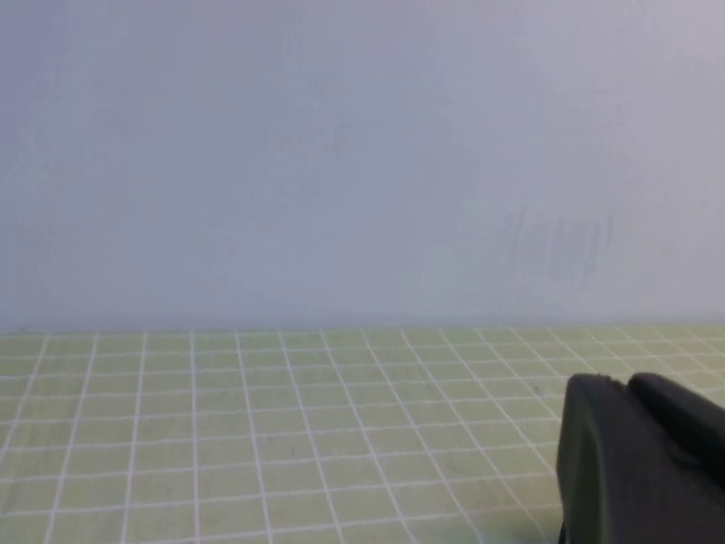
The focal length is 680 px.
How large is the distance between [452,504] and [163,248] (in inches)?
15.58

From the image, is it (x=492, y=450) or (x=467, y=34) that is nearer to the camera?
(x=492, y=450)

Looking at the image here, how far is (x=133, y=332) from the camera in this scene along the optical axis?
751 mm

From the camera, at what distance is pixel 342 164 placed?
732 millimetres

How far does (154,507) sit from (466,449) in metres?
0.26

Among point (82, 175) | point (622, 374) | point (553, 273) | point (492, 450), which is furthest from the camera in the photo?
point (553, 273)

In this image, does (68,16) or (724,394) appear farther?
(724,394)

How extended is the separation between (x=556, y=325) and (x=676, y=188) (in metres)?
0.22

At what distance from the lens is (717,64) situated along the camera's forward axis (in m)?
0.80

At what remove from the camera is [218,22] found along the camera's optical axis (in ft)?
2.13

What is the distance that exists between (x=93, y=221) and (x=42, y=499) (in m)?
0.30

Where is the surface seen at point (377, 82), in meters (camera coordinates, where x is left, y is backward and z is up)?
(-0.020, -0.706, 0.205)

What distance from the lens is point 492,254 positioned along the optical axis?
823 millimetres

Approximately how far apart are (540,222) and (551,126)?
0.12 meters

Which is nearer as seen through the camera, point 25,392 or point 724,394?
point 25,392

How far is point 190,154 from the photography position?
2.265 feet

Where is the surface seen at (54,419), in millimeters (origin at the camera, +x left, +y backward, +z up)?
(256, -582, -117)

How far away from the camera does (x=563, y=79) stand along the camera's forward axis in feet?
2.48

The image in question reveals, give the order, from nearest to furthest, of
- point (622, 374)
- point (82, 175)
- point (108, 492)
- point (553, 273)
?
point (108, 492)
point (82, 175)
point (622, 374)
point (553, 273)

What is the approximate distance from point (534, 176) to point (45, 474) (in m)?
0.58

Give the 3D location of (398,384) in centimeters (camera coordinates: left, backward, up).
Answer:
(-4.1, -69.6, -10.6)

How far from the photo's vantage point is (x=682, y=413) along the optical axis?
0.317ft

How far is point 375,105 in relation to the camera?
0.72 meters
